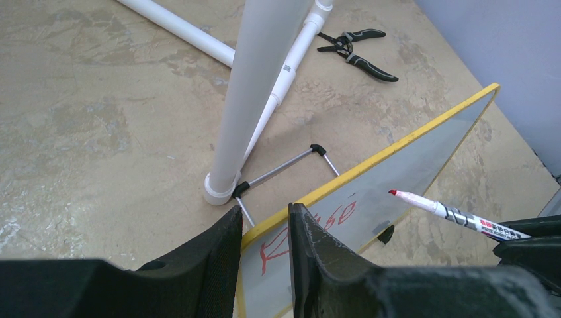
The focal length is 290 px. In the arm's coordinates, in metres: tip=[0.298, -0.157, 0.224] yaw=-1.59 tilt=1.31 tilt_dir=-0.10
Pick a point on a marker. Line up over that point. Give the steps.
Marker: at (501, 233)
Going straight down, the gripper lands at: (266, 211)
Error right in the image ~ 0.169 m
Error up in the image ~ -0.003 m
Image right, in the arm's axes = (cos(yaw), sin(yaw)) = (cos(-1.59), sin(-1.59)) = (-0.019, -1.000)
Image up, in the arm's axes = (-sin(yaw), cos(yaw)) = (1.000, -0.019)
Move = error right * image right + error up * image up = 0.169 * (-0.019, -1.000) + (-0.003) * (1.000, -0.019) = (-0.006, -0.169) m
Target = tip + move = (0.298, -0.157) + (-0.006, -0.169) = (0.292, -0.326) m
Distance to move = sqrt((-0.006)**2 + (-0.169)**2) = 0.169 m
Lined up already (within 0.02 m)? 0.169 >= 0.02, so no
